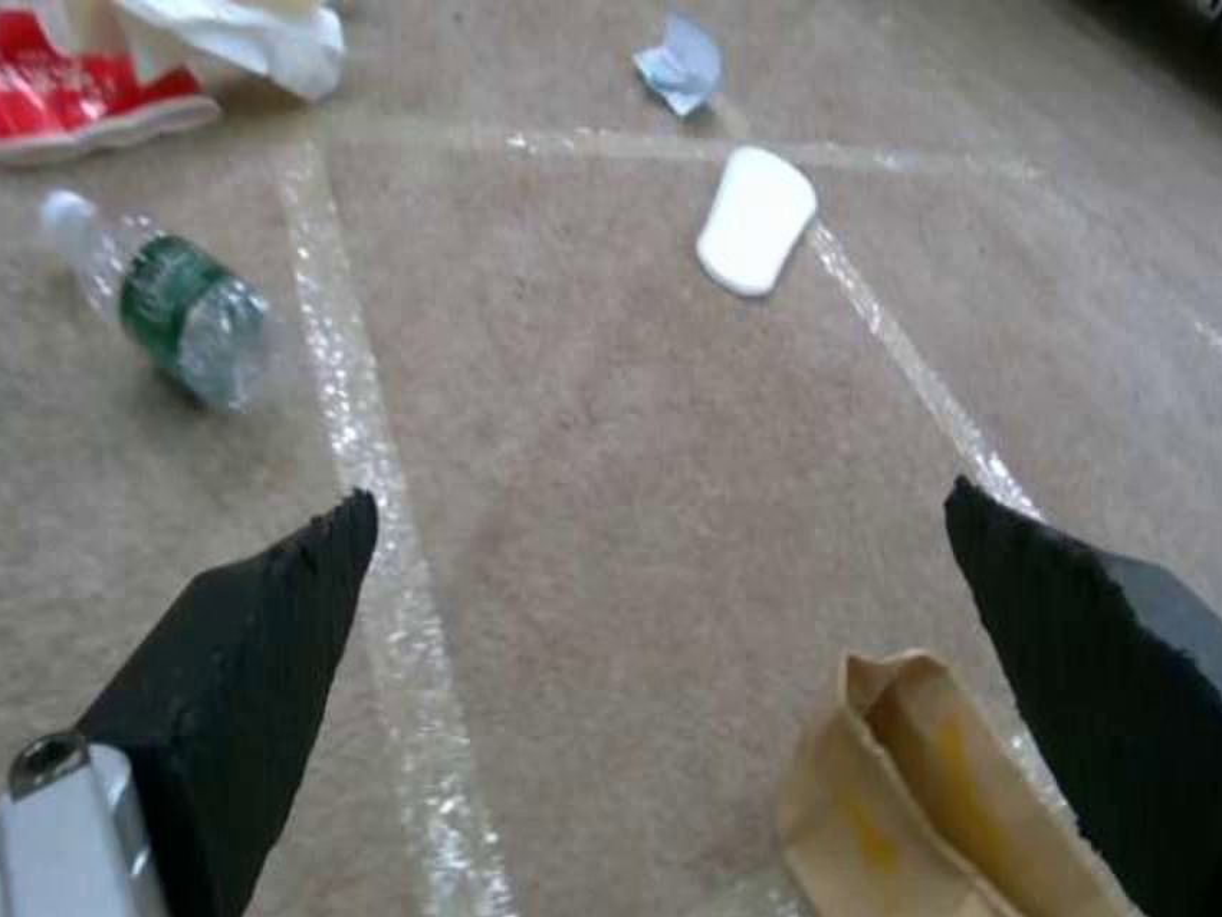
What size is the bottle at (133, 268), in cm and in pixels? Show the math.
True size ≈ 17.1 cm
Endpoints: (46, 198), (263, 373)
Apparent size = sqrt((263 - 46)^2 + (373 - 198)^2) = 279 px
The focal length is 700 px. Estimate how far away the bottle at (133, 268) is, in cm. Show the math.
Depth = focal length * true size / apparent size = 700 * 17.1 / 279 = 42.9 cm
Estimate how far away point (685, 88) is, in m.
0.889
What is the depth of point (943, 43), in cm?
141.7
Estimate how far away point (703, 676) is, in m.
0.439
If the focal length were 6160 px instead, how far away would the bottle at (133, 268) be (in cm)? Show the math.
Depth = focal length * true size / apparent size = 6160 * 17.1 / 279 = 377.5 cm
